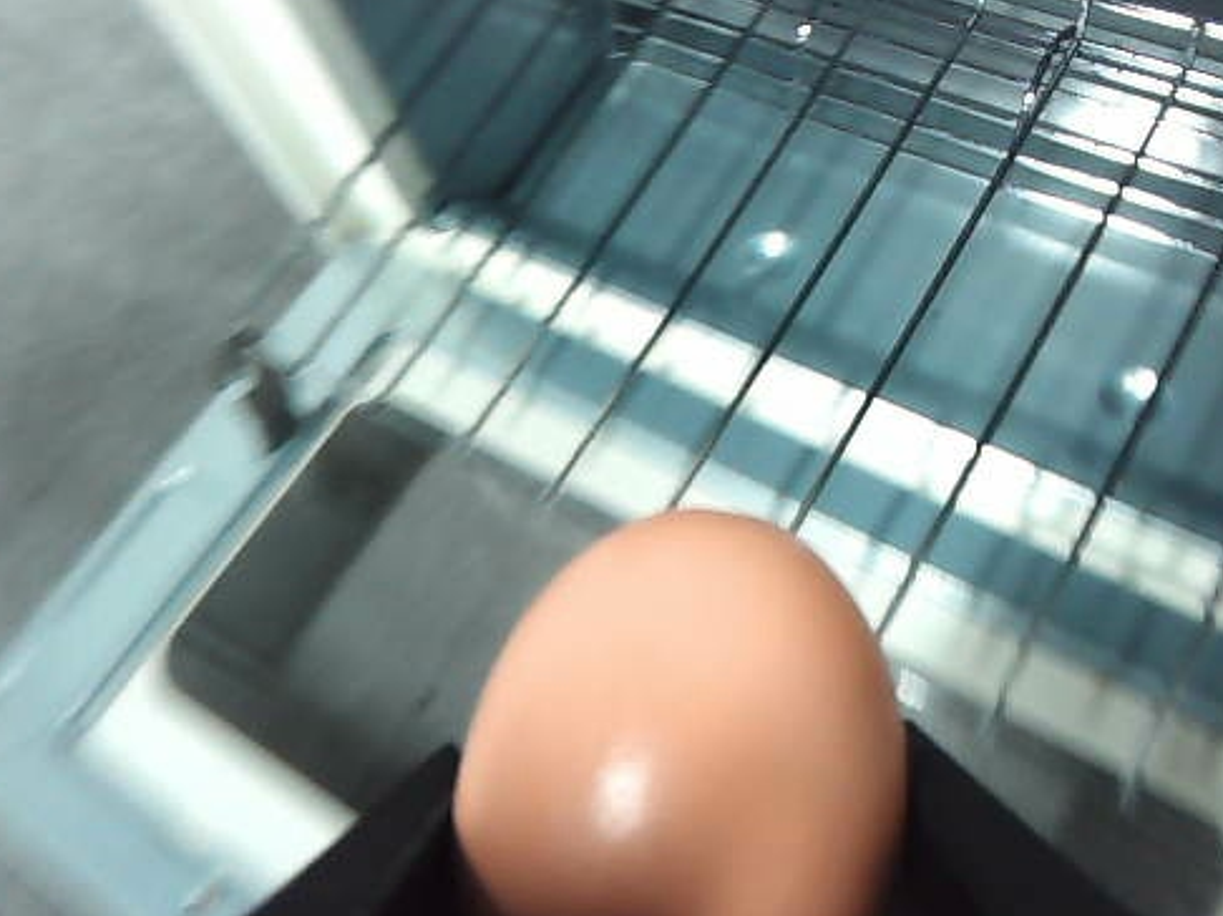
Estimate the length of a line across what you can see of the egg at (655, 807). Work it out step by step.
True size: about 4.0 cm
Endpoints: (454, 807), (902, 807)
Size in pixels = 902 - 454 = 448 px
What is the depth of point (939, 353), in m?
0.278
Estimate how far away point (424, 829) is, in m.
0.098
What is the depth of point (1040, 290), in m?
0.282
